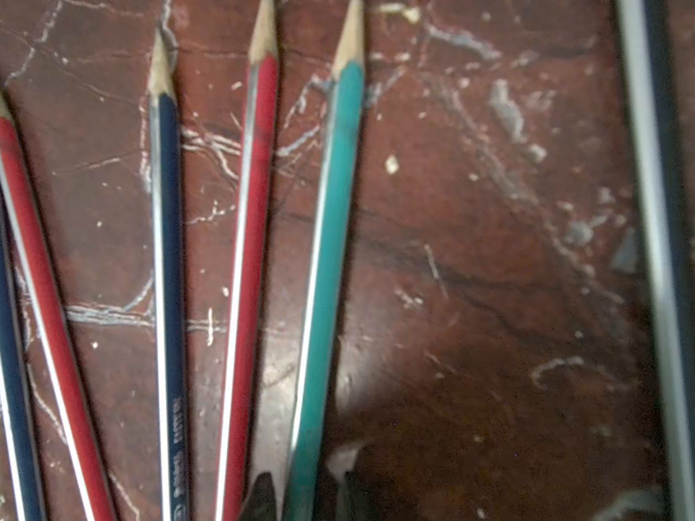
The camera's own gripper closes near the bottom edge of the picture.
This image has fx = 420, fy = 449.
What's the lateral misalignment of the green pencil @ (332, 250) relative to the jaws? 0.5 cm right
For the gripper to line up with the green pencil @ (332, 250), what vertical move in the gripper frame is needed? 4.8 cm up
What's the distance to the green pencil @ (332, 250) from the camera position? 9.2 cm
